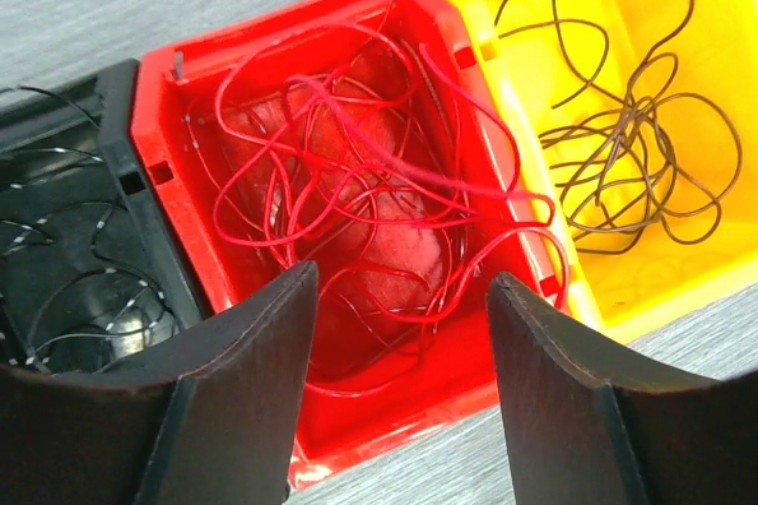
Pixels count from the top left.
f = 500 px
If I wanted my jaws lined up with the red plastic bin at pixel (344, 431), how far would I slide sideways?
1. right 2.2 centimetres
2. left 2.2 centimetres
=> 2.
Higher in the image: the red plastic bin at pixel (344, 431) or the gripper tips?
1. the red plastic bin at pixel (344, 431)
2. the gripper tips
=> 2.
